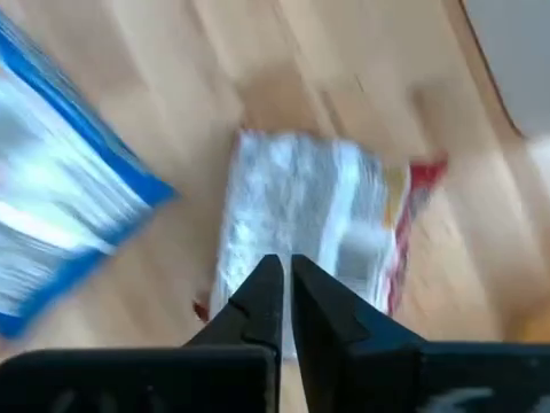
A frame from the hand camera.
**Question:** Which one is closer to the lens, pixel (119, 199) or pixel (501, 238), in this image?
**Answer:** Pixel (119, 199).

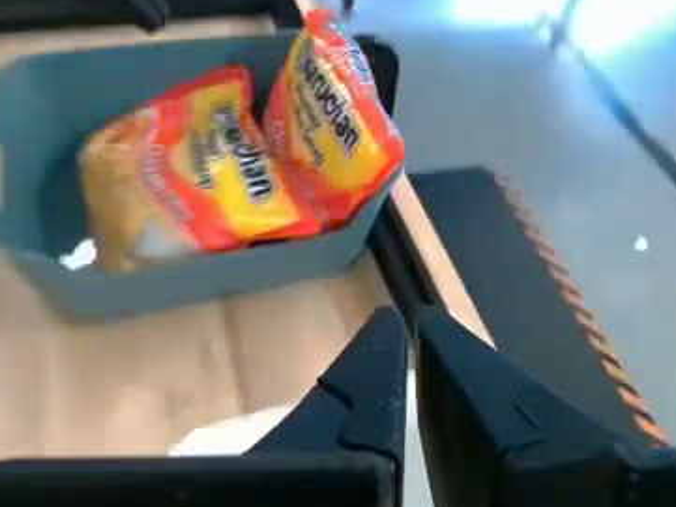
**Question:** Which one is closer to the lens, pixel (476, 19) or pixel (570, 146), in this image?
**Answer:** Pixel (570, 146).

